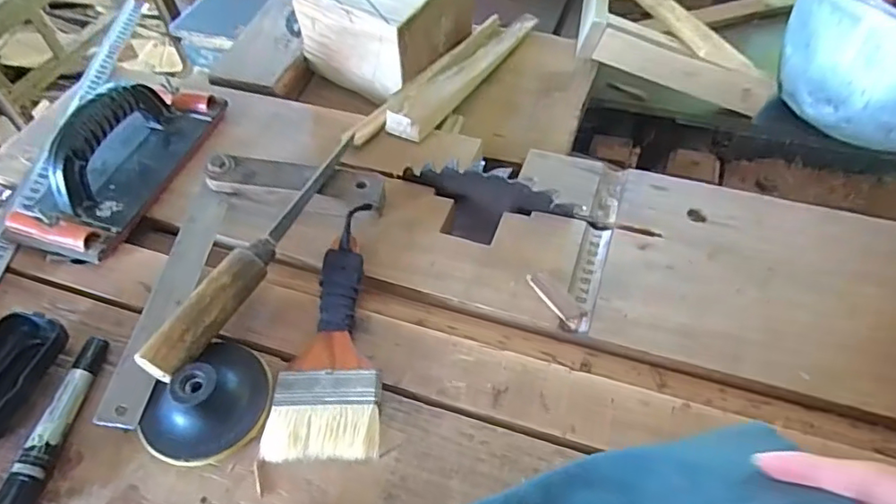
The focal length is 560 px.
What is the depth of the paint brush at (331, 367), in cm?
40.5
